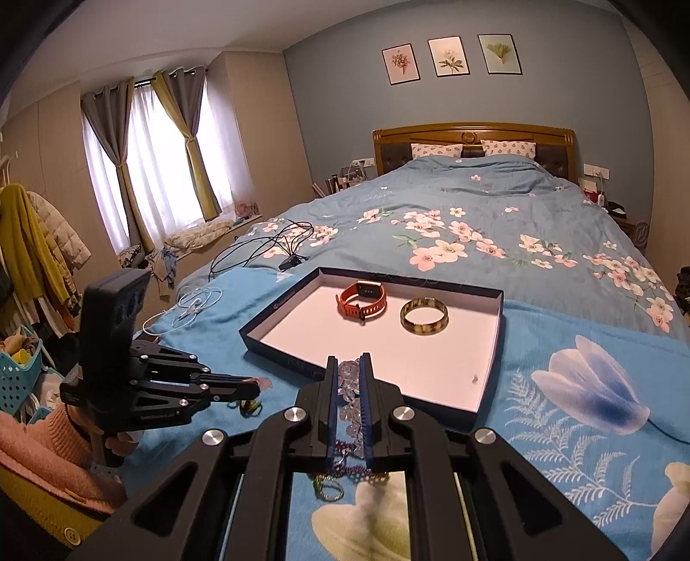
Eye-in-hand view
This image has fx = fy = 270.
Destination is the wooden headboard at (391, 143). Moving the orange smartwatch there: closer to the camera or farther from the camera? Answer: farther
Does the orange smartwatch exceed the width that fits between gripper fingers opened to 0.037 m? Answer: yes
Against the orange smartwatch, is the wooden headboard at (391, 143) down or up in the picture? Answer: up
